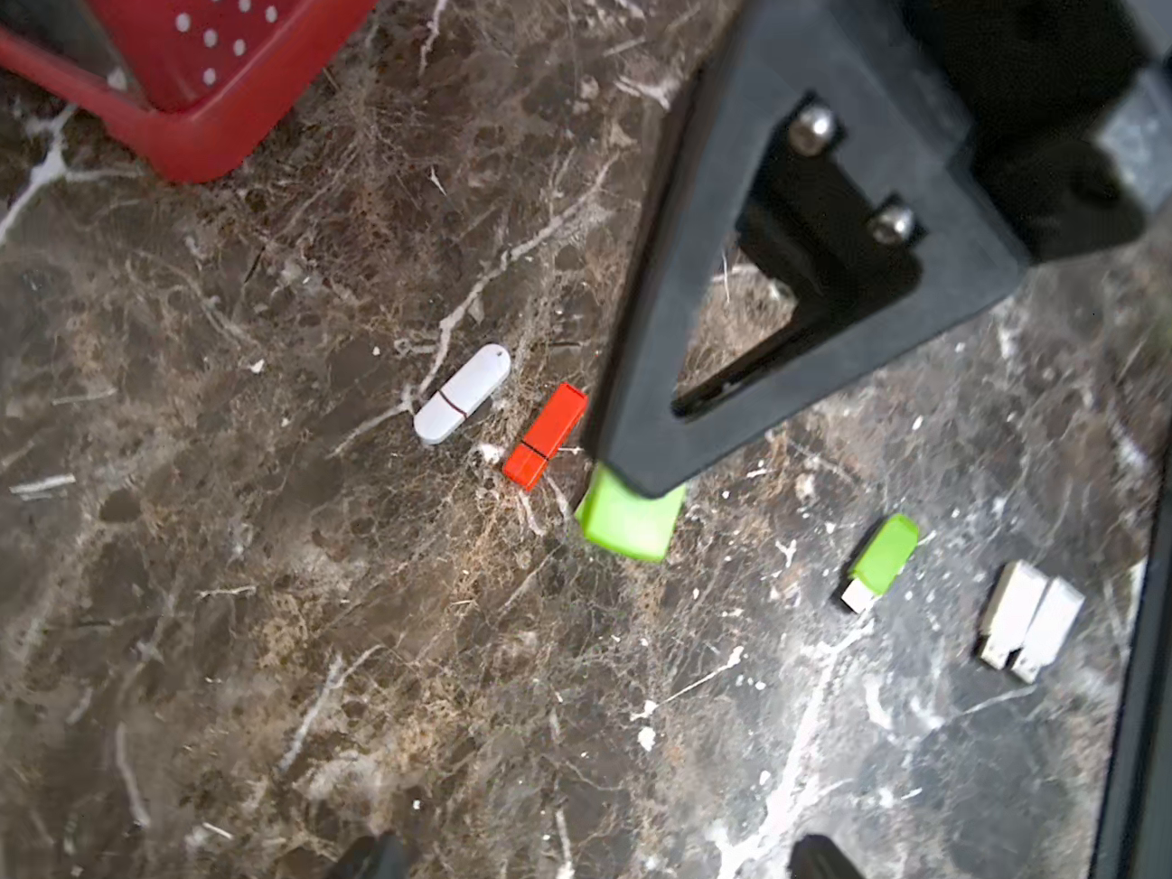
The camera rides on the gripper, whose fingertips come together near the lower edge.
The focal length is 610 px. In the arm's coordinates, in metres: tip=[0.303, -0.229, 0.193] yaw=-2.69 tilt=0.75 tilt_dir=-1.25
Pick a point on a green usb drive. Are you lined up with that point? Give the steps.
Green usb drive: pixel (627, 523)
Spot straight below the gripper: (543, 763)
Gap right in the image ~ 0.009 m
Gap up in the image ~ 0.056 m
Image right, in the arm's axes = (cos(yaw), sin(yaw)) = (cos(-2.69), sin(-2.69)) = (-0.900, -0.436)
Image up, in the arm's axes = (-sin(yaw), cos(yaw)) = (0.436, -0.900)
Move = gap right * image right + gap up * image up = 0.009 * (-0.900, -0.436) + 0.056 * (0.436, -0.900) = (0.016, -0.054) m
Goal = tip + move = (0.303, -0.229) + (0.016, -0.054) = (0.319, -0.283) m
Length of the move = sqrt(0.016**2 + (-0.054)**2) = 0.056 m
Lined up (within 0.02 m)? 0.056 >= 0.02, so no
